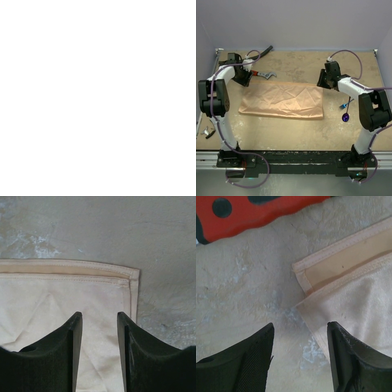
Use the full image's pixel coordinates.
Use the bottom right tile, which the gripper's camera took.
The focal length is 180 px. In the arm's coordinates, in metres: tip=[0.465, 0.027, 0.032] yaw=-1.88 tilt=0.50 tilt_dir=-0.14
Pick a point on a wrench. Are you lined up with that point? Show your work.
Wrench: at (239, 212)
Going straight down, the gripper lands at: (305, 317)
Error right in the image ~ -0.042 m
Error up in the image ~ 0.086 m
Image right, in the arm's axes = (cos(yaw), sin(yaw)) = (cos(-1.88), sin(-1.88)) = (-0.304, -0.953)
Image up, in the arm's axes = (-sin(yaw), cos(yaw)) = (0.953, -0.304)
Move = error right * image right + error up * image up = -0.042 * (-0.304, -0.953) + 0.086 * (0.953, -0.304) = (0.095, 0.014) m
Goal = tip + move = (0.465, 0.027) + (0.095, 0.014) = (0.560, 0.041) m
Distance to move = sqrt(0.095**2 + 0.014**2) = 0.096 m
Lined up (within 0.02 m)? 0.096 >= 0.02, so no
